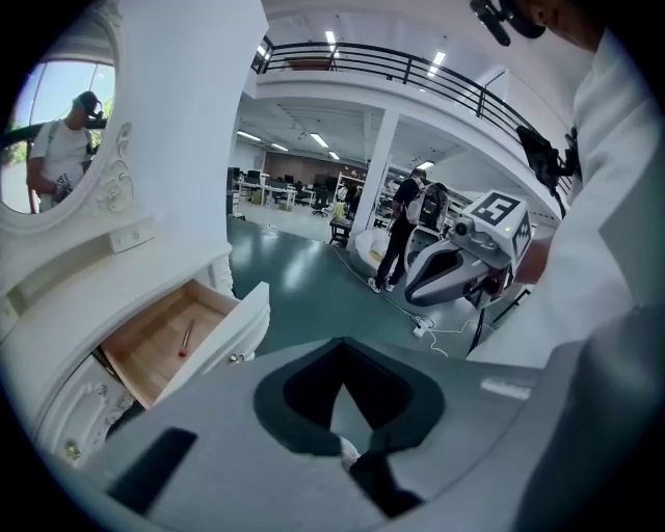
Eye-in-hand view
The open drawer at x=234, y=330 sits 0.30 m from the camera.
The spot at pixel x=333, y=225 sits 3.19 m from the camera.
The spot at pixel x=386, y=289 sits 2.16 m from the camera.
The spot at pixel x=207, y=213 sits 0.79 m from the camera.
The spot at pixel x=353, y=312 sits 1.63 m from the camera.
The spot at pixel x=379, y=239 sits 2.76 m from the camera.
